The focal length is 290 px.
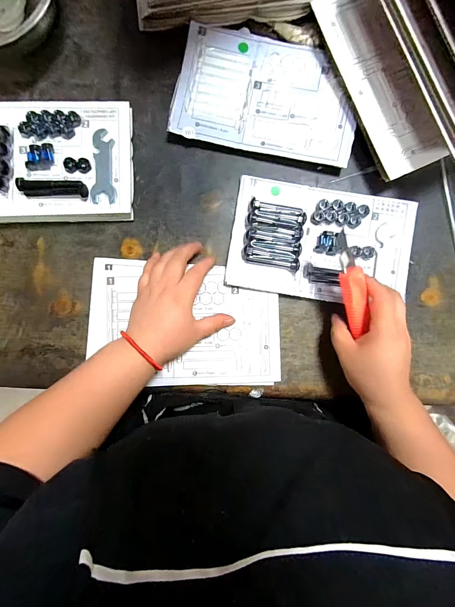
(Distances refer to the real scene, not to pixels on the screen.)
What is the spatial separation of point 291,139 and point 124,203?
235 mm

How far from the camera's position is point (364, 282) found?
32.3 cm

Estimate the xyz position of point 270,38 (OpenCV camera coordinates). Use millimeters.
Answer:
(57, -353, 382)

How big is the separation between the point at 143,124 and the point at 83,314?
0.890ft

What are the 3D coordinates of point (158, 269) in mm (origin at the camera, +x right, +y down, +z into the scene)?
(-86, -43, 357)

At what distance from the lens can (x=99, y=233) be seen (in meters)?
0.39

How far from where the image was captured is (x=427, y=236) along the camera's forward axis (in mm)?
388

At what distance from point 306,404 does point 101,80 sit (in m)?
0.52

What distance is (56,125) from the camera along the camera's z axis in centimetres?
36.6

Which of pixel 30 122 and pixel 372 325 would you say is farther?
pixel 30 122

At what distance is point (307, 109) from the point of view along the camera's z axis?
377 millimetres

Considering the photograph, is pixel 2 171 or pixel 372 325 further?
pixel 2 171

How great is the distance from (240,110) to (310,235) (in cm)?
19.2

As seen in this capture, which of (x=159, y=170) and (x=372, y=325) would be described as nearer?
(x=372, y=325)

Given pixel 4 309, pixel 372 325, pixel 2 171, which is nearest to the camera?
pixel 372 325

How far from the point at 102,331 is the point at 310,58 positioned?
45.5cm

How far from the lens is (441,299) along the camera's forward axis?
1.264 ft

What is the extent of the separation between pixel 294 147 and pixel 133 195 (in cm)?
22.4

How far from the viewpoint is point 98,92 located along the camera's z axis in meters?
0.39

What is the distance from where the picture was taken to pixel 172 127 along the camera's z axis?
37.5 centimetres

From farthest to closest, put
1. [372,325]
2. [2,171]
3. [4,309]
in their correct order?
1. [4,309]
2. [2,171]
3. [372,325]

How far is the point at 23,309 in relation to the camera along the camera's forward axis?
391 millimetres

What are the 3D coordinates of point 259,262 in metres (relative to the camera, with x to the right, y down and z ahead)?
(0.041, -0.053, 0.373)
